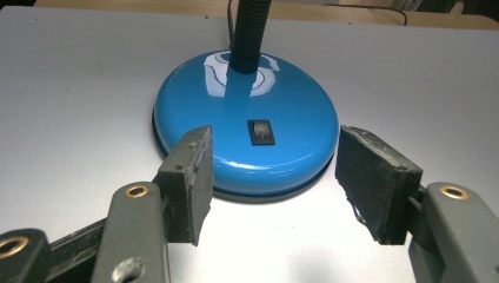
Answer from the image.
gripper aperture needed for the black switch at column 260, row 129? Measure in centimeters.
1.5
